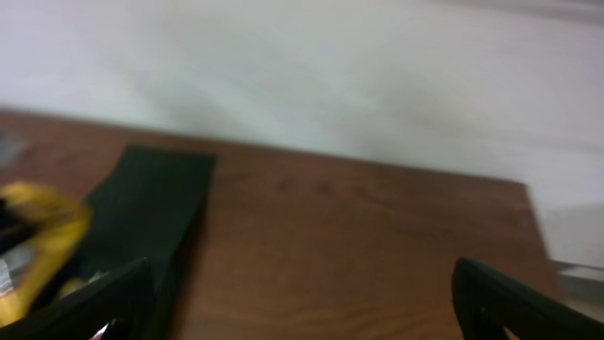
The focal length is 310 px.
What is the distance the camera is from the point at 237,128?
0.671m

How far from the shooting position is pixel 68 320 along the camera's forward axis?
6.1cm

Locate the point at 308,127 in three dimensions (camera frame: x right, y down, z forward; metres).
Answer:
(0.019, -0.086, 0.642)

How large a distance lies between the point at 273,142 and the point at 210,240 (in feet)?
0.828

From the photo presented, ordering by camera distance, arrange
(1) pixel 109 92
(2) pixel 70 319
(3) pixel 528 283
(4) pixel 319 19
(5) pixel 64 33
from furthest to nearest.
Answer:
(1) pixel 109 92 → (3) pixel 528 283 → (5) pixel 64 33 → (4) pixel 319 19 → (2) pixel 70 319

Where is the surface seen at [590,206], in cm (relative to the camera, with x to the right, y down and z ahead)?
(71.9, 9.4, 74.9)

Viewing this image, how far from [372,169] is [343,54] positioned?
277 mm

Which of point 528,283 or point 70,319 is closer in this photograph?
point 70,319

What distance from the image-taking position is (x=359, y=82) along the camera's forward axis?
53.9 centimetres

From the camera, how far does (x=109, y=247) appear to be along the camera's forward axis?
0.468 m

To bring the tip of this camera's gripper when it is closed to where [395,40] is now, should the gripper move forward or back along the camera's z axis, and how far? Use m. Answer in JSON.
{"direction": "forward", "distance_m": 0.375}

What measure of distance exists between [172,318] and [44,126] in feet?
1.712

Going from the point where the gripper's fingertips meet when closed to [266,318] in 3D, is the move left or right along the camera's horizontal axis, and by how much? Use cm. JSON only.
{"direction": "left", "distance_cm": 5.4}

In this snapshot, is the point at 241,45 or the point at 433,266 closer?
the point at 241,45

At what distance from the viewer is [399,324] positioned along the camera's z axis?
0.519 m

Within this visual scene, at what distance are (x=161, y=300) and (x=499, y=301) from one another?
487mm

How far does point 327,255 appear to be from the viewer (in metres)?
0.571

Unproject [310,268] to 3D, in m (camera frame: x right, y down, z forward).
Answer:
(0.022, 0.182, 0.556)

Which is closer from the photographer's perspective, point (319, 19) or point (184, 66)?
point (319, 19)

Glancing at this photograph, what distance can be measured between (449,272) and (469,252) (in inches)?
2.50

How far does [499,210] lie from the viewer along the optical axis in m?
0.652

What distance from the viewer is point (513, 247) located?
608 millimetres

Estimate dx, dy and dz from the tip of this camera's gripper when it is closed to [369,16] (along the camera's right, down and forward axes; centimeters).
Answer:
(10.3, -25.7, 35.1)

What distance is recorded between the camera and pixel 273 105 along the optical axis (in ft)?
1.984

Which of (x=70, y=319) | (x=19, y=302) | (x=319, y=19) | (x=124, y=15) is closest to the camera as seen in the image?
(x=70, y=319)

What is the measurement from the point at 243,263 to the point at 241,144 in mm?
263

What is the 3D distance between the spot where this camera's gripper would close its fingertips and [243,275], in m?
0.482
